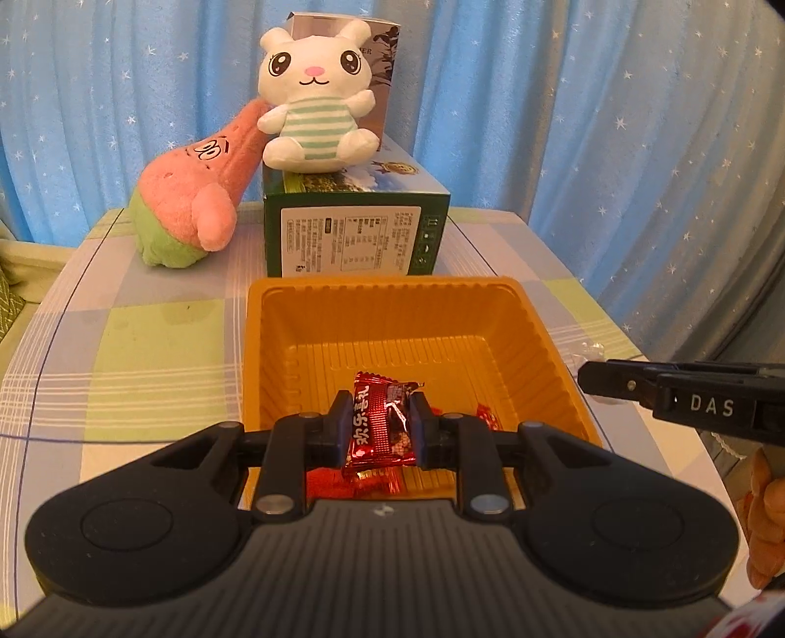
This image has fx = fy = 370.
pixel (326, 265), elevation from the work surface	3.8 centimeters
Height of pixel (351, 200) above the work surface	11.5 centimeters
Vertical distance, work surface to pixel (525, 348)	4.7 centimeters
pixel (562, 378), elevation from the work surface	6.4 centimeters
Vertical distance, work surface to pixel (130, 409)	0.0 centimeters
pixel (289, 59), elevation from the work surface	25.0 centimeters
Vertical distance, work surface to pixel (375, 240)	6.7 centimeters
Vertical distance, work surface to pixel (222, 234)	7.0 centimeters
